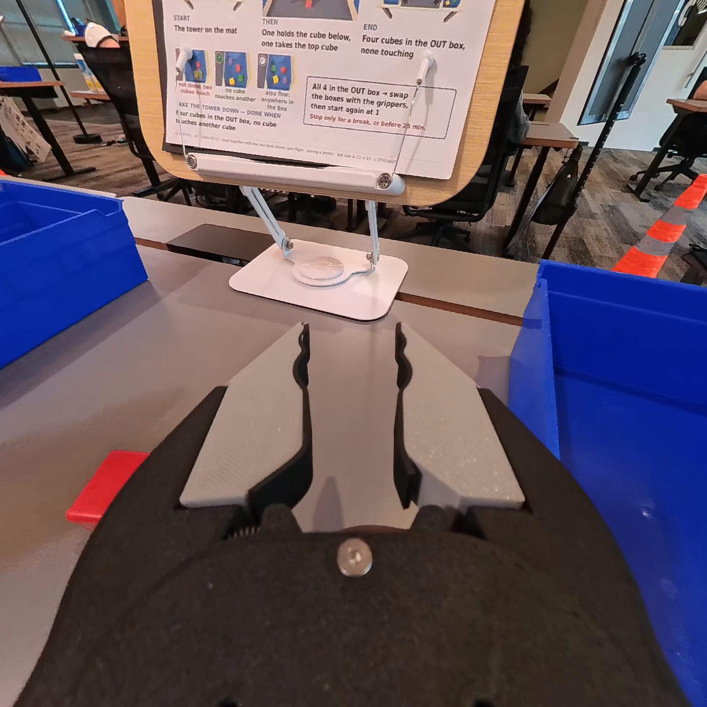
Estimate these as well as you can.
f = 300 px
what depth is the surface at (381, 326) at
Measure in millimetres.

Close to 351 mm.

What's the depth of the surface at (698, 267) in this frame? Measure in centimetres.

206.2 cm or so.

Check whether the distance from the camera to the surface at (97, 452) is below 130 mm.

no

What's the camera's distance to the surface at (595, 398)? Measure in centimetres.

I'd say 27.6 cm.

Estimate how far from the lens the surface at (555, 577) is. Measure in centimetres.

About 5.1 cm from the camera.

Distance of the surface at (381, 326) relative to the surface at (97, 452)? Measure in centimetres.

About 28.5 cm.

